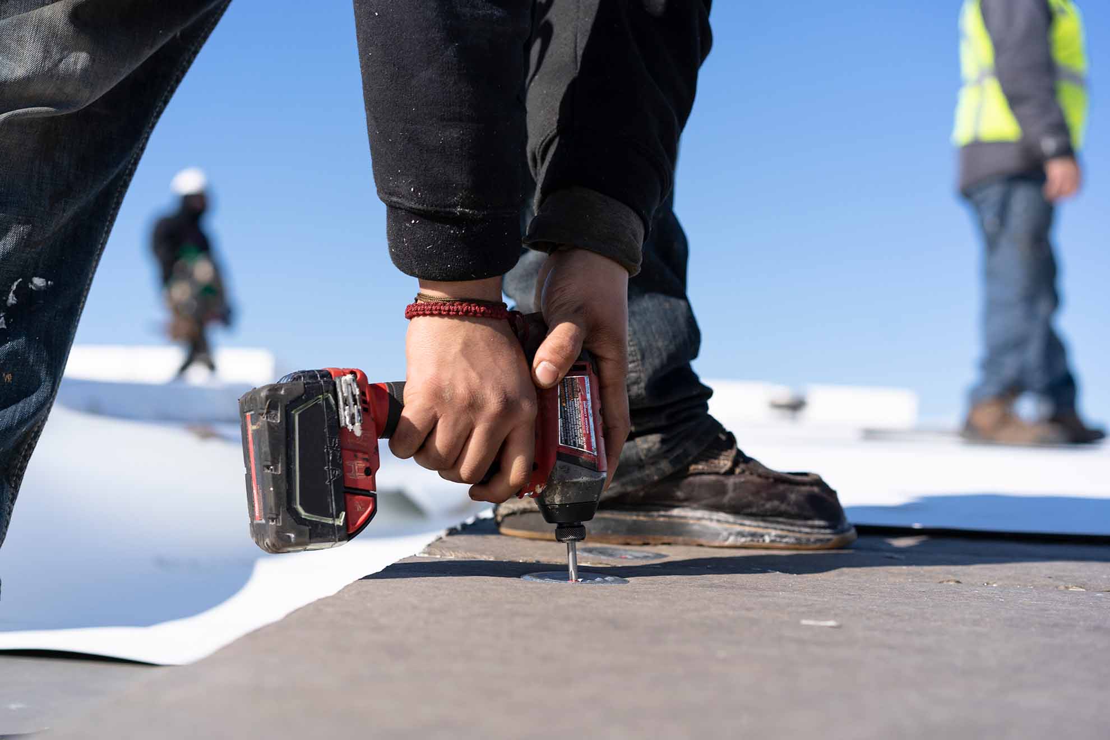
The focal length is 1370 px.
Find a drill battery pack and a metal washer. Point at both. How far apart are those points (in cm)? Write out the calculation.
Drill battery pack: pixel (314, 455), depth ~ 86.7 cm
Metal washer: pixel (567, 581), depth ~ 93.0 cm
Difference across the image ~ 18.3 cm
Depth difference = 93.0 - 86.7 = 6.3 cm
Straight-line distance = sqrt(difference across the image**2 + depth difference**2) = sqrt(18.3**2 + 6.3**2) = 19.4 cm
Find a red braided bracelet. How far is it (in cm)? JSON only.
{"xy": [457, 309], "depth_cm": 87.7}
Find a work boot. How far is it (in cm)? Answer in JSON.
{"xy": [707, 509], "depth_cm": 119.3}
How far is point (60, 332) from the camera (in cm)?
97.5
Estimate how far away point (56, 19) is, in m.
0.94
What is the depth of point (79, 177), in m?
0.98
